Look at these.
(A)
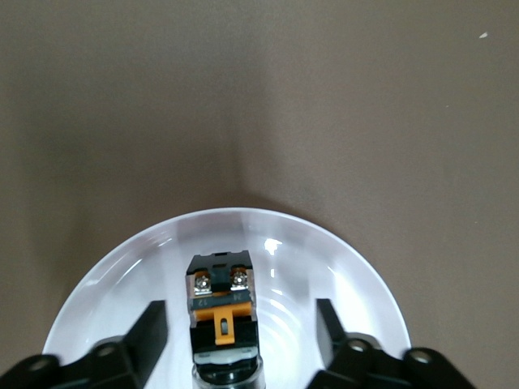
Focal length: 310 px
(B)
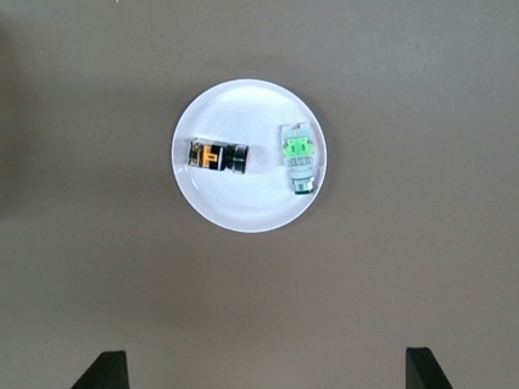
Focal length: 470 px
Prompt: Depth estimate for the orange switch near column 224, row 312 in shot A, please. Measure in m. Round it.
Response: 0.13 metres

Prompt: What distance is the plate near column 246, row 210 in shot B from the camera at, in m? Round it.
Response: 0.59 metres

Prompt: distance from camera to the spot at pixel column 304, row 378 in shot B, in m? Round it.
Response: 0.66 metres

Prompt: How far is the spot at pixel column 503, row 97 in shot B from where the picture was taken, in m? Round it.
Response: 0.53 metres

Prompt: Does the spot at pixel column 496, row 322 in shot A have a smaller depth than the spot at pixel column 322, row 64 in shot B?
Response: Yes

